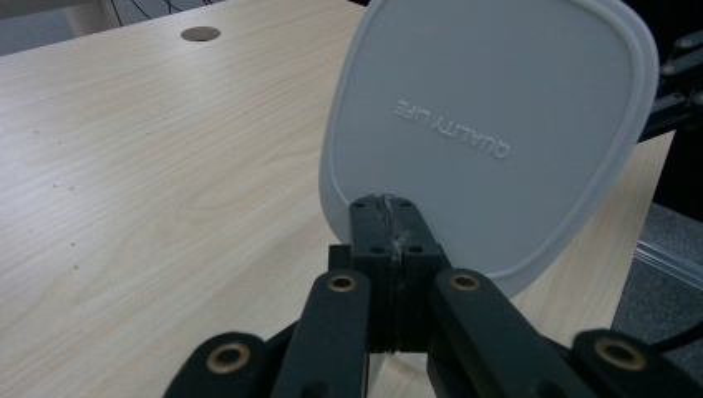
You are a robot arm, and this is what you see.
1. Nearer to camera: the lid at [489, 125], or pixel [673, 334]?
the lid at [489, 125]
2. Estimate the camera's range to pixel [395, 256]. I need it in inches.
around 3.3 inches
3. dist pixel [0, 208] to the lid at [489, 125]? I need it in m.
around 0.307 metres
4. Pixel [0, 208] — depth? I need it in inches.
around 9.4 inches
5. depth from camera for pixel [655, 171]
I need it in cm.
around 32.8 centimetres
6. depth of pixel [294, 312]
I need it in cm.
around 20.6 centimetres
